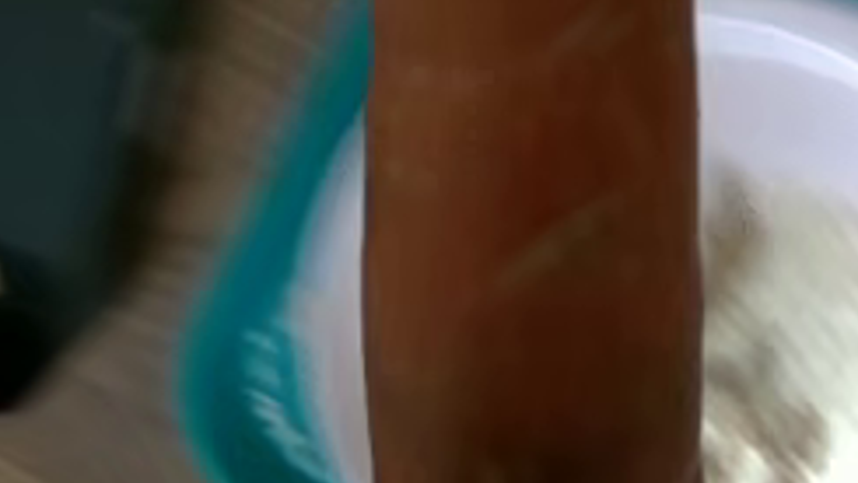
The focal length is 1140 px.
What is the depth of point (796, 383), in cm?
27.4
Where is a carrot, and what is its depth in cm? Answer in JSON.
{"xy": [530, 250], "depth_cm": 7.9}
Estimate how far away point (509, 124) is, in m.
0.079
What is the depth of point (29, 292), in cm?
32.2
